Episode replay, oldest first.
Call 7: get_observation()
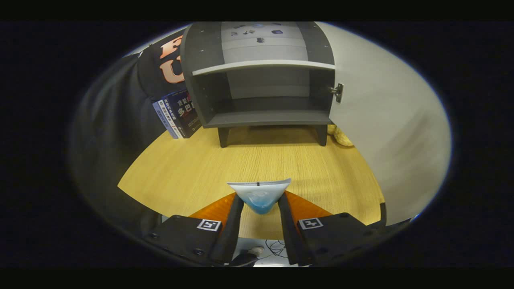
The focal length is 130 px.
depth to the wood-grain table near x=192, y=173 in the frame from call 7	35 cm
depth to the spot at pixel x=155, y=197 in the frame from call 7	28 cm
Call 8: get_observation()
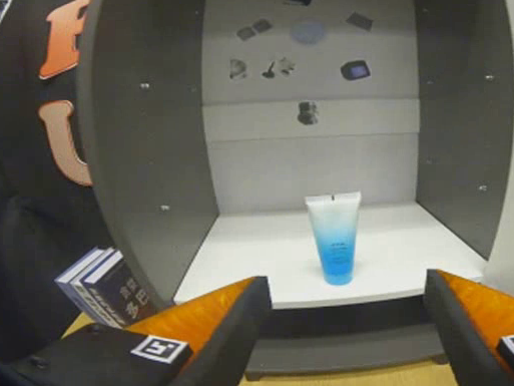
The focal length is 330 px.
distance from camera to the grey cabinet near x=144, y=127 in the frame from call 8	33 cm
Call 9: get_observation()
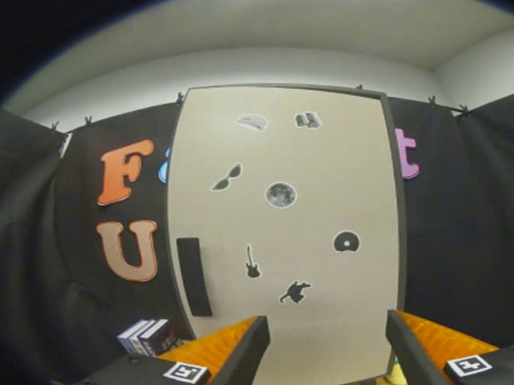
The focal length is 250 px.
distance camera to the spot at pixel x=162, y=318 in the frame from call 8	12 cm
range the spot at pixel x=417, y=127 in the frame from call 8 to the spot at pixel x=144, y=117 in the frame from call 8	43 cm
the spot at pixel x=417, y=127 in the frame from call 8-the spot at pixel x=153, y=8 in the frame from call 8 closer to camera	the spot at pixel x=153, y=8 in the frame from call 8
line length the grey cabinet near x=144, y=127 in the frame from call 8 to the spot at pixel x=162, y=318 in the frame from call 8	26 cm
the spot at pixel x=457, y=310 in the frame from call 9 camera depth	79 cm
